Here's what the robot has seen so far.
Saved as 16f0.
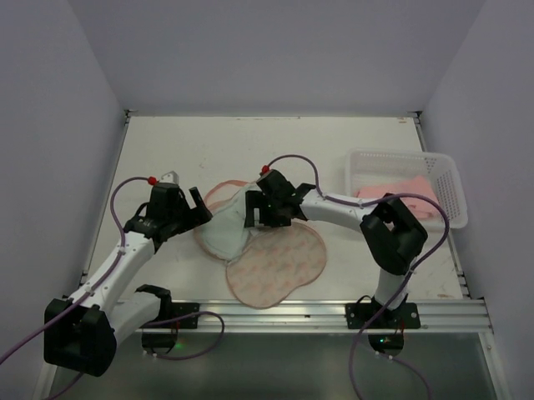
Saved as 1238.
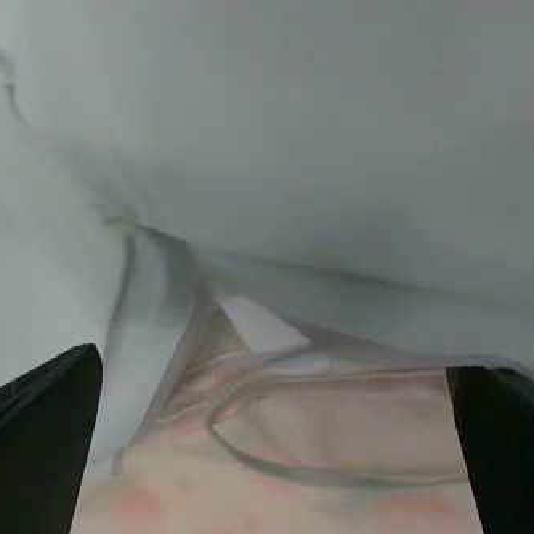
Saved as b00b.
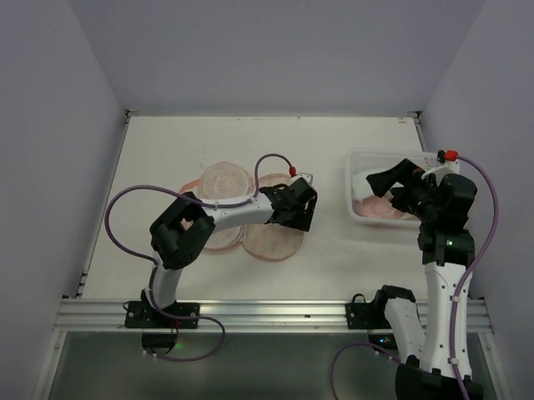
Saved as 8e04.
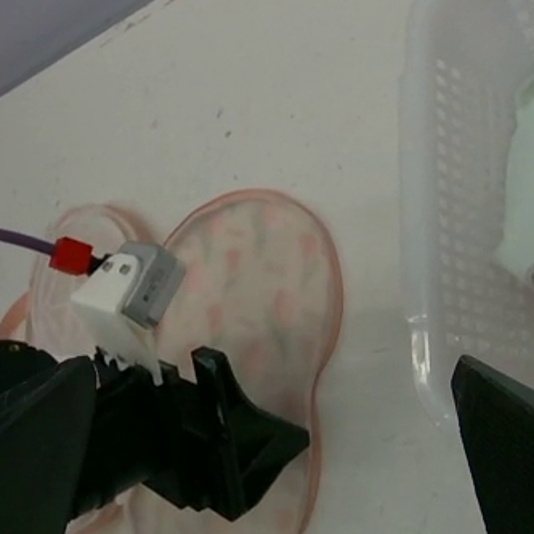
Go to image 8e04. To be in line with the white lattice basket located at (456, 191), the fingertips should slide 3.9 in to the right.
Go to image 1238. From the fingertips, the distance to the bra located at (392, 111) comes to 2.3 in.
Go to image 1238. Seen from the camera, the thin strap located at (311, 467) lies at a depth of 8.1 in.
